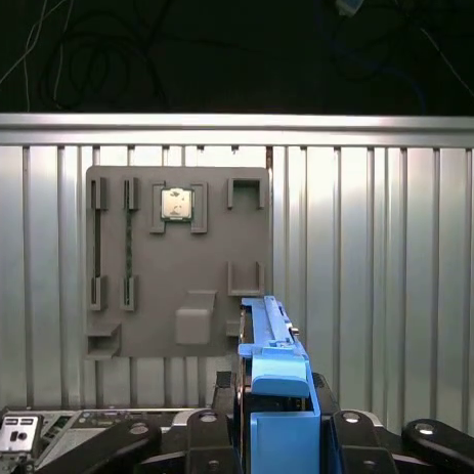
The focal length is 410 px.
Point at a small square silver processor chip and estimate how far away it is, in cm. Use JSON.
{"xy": [176, 200], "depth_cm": 44.8}
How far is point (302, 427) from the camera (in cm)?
11.9
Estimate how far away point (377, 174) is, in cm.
48.0
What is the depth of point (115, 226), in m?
0.456
